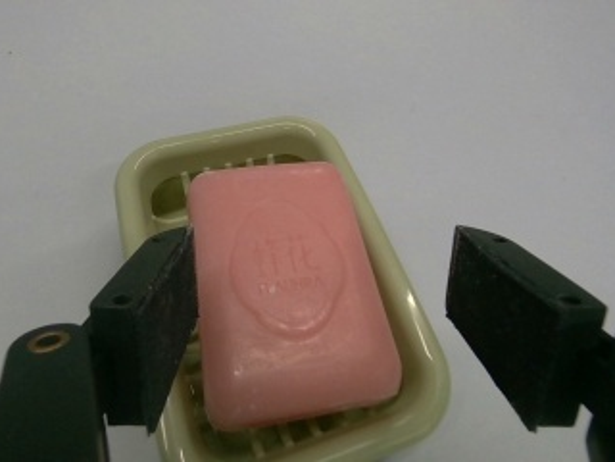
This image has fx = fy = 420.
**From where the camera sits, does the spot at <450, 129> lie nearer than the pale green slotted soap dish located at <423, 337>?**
no

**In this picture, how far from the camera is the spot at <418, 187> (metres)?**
0.197 m

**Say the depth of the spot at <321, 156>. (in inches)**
6.4 in

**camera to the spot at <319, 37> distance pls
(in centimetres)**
24.2 cm

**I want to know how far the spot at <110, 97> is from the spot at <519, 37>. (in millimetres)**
243 mm

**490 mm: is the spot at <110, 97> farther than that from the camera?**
no

